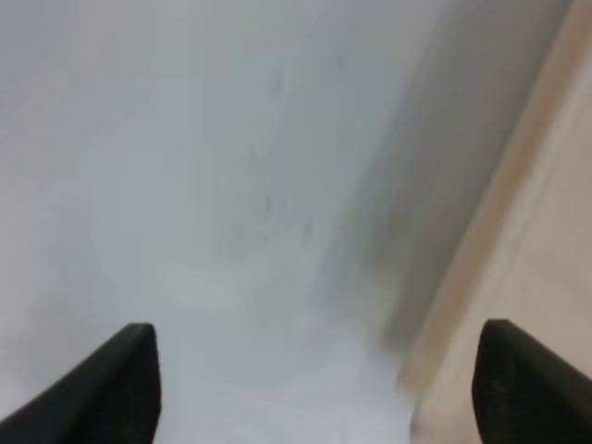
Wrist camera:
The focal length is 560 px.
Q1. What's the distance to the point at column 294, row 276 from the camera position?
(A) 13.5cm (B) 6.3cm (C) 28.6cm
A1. C

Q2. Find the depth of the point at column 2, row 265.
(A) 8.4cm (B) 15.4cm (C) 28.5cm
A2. C

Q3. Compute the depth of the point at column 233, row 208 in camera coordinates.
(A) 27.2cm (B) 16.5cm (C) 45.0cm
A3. A

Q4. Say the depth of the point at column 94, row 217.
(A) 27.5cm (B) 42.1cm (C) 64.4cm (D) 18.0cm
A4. A

